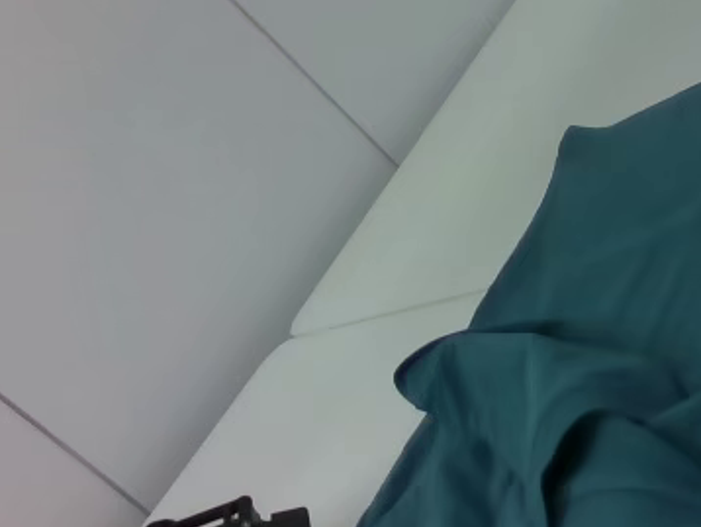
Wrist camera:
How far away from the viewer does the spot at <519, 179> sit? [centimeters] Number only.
84.7
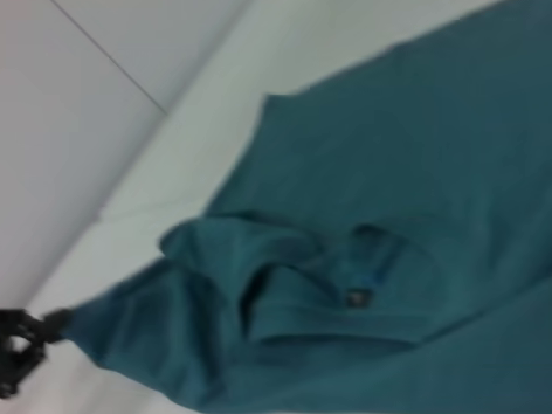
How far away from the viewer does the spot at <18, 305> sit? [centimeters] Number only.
96.8
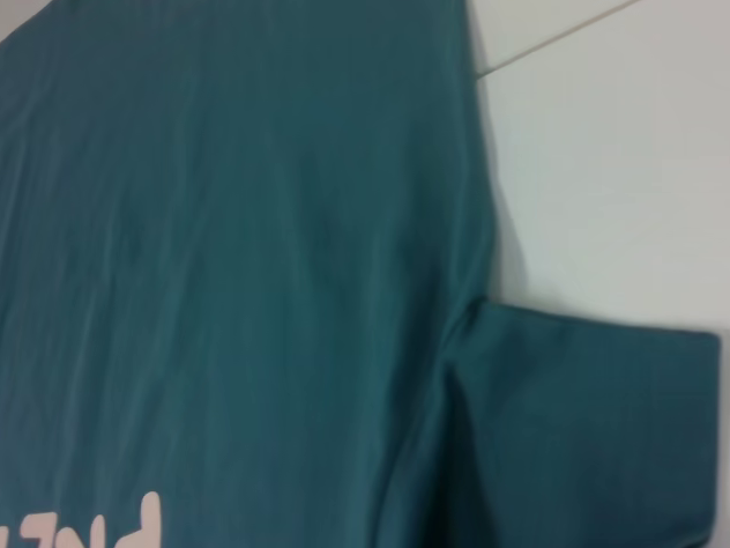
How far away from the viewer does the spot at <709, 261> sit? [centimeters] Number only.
22.3
